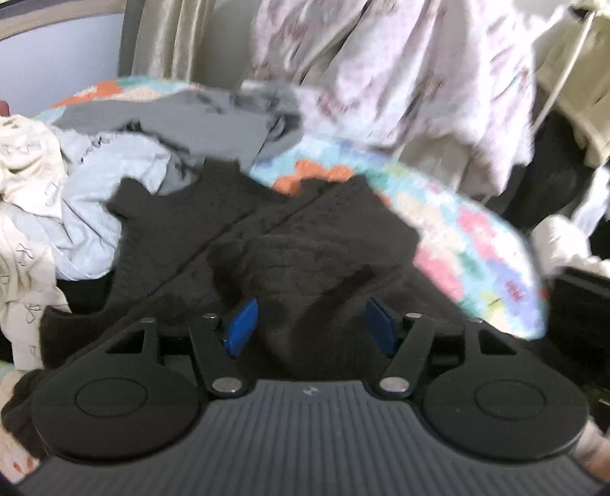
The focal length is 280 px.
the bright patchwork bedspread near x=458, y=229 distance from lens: 473 millimetres
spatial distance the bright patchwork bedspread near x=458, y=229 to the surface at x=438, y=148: 403 millimetres
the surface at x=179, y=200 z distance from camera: 254 millimetres
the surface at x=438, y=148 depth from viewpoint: 766 millimetres
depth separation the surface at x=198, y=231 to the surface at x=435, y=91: 305 millimetres
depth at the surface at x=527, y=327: 374 millimetres
